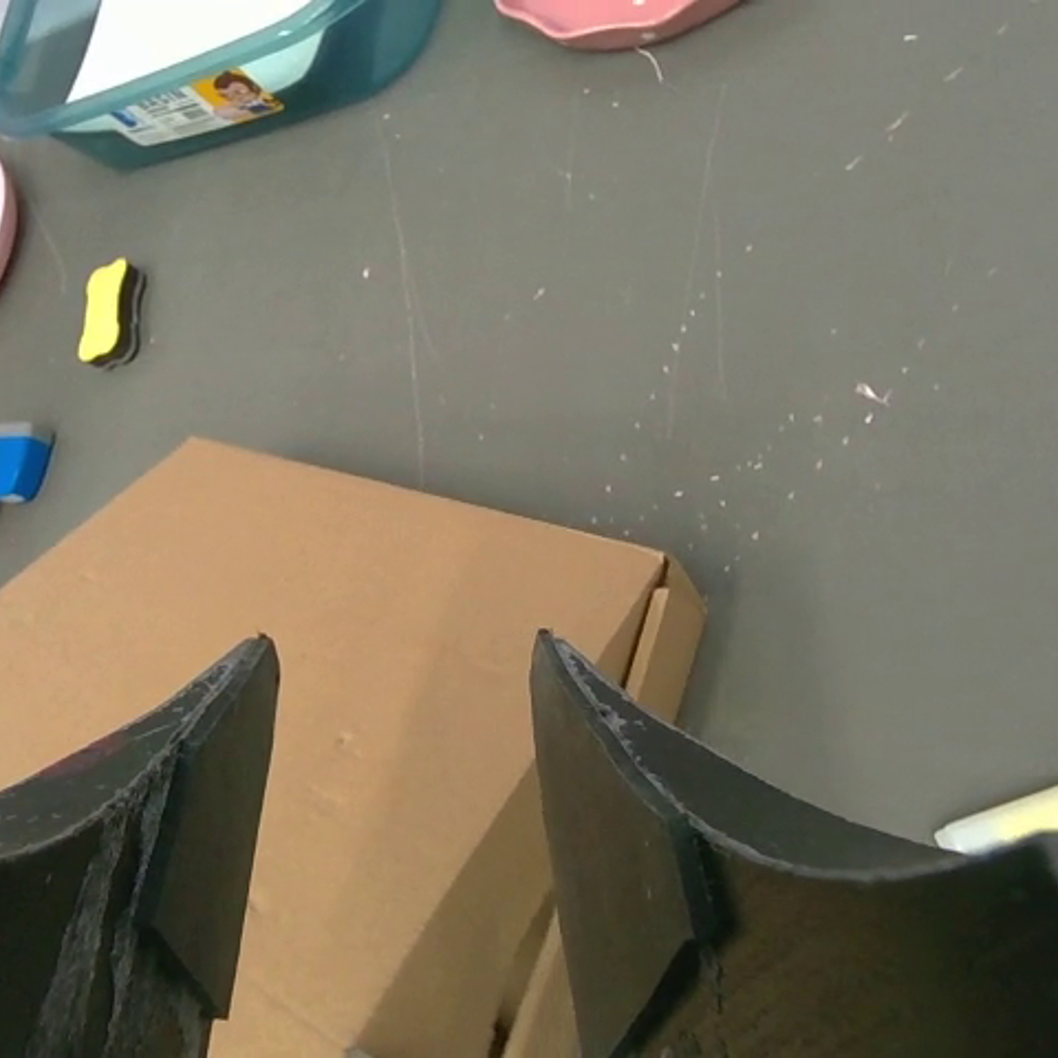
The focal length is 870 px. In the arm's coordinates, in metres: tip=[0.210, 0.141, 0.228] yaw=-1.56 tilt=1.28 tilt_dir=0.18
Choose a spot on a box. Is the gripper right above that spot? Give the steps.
Box: pixel (397, 893)
Spot straight below the gripper: (700, 768)
Gap right in the image: about -0.053 m
Gap up in the image: about -0.041 m
Image right, in the arm's axes = (cos(yaw), sin(yaw)) = (cos(-1.56), sin(-1.56)) = (0.011, -1.000)
Image up, in the arm's axes = (-sin(yaw), cos(yaw)) = (1.000, 0.011)
Move = gap right * image right + gap up * image up = -0.053 * (0.011, -1.000) + (-0.041) * (1.000, 0.011) = (-0.042, 0.053) m
Goal = tip + move = (0.210, 0.141) + (-0.042, 0.053) = (0.168, 0.194) m
Distance to move = sqrt((-0.042)^2 + 0.053^2) = 0.068 m
Lined up (within 0.02 m)? 0.068 >= 0.02, so no
